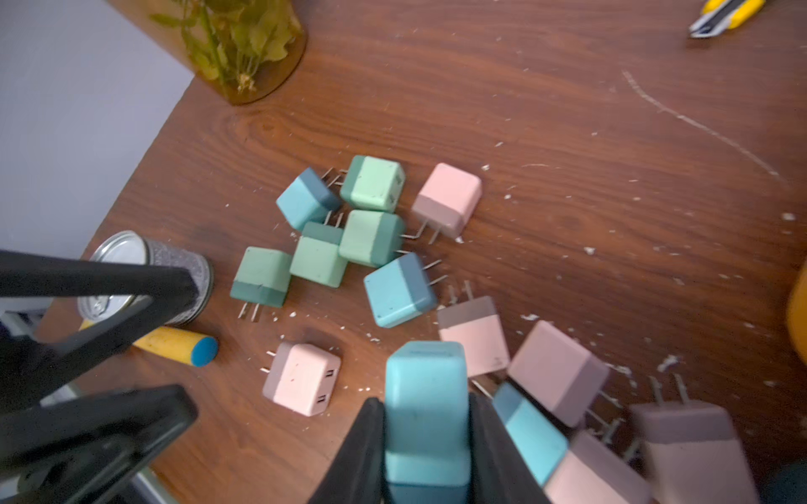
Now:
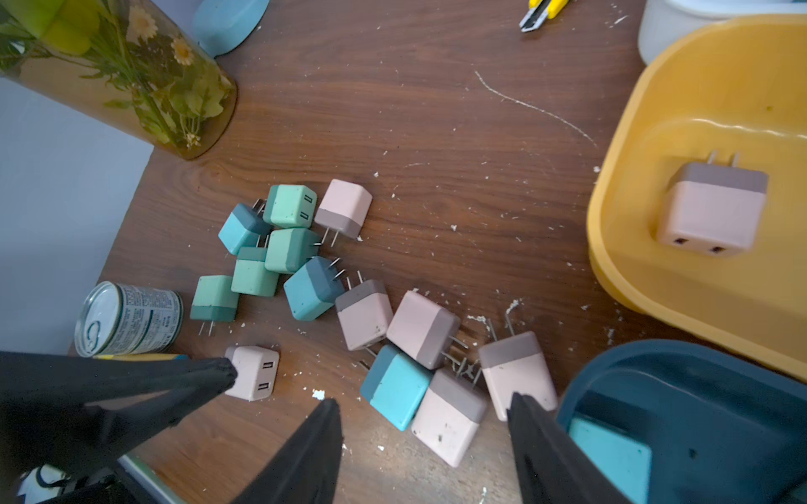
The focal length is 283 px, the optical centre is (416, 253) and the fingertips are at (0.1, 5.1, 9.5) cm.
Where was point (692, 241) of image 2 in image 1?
out of view
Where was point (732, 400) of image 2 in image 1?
out of view
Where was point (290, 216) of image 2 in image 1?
[379, 196]
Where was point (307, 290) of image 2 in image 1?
[399, 292]
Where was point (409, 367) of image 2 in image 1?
[541, 419]
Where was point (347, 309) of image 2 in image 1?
[454, 328]
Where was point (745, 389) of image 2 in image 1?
out of view
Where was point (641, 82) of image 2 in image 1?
out of view
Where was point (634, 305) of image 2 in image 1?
out of view
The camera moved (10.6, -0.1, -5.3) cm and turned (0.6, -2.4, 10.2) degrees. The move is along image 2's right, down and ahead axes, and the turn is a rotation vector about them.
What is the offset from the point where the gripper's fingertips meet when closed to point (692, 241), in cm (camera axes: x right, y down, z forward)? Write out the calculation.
Match in image 1: out of view, so can't triangulate
Estimated depth ≈ 18.1 cm
Right of the camera = (x - centre x) × depth / focal length = (692 - 416) × 18.1 / 283 = 17.7 cm
Down from the camera = (y - centre y) × depth / focal length = (241 - 253) × 18.1 / 283 = -0.8 cm
Offset = (right, down, depth) - fingertips = (17.7, -0.8, 18.1) - (0.1, 5.1, 9.5) = (17.6, -5.9, 8.6) cm
Would the fingertips close on that exact spot? no
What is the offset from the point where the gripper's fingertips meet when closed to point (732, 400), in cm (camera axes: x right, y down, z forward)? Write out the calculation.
Match in image 1: out of view, so can't triangulate
Estimated depth ≈ 16.3 cm
Right of the camera ≈ 18.3 cm
Down from the camera ≈ 7.9 cm
Offset = (right, down, depth) - fingertips = (18.3, 7.9, 16.3) - (0.1, 5.1, 9.5) = (18.2, 2.8, 6.8) cm
Would the fingertips close on that exact spot? no
